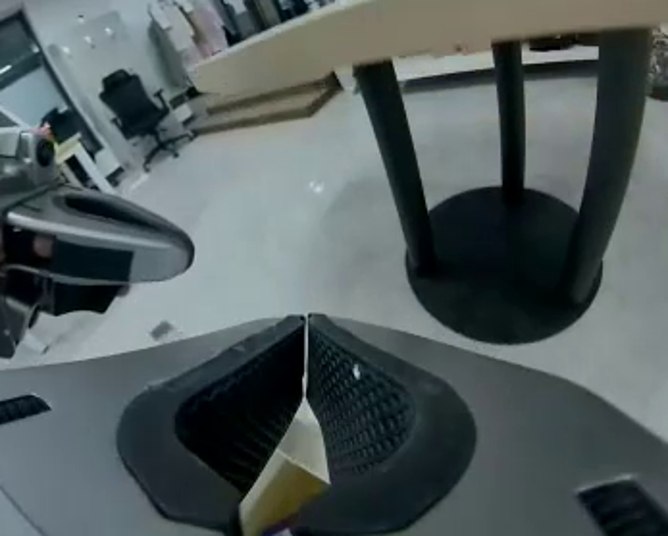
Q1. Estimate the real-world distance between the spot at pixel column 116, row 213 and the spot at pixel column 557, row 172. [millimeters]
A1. Roughly 1257 mm.

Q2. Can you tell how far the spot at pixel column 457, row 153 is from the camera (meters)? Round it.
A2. Roughly 1.16 m.

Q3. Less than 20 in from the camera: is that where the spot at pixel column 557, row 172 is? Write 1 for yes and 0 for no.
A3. 0

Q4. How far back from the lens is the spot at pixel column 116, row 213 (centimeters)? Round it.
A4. Roughly 18 cm.

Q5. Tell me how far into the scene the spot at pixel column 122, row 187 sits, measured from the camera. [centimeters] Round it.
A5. Roughly 256 cm.

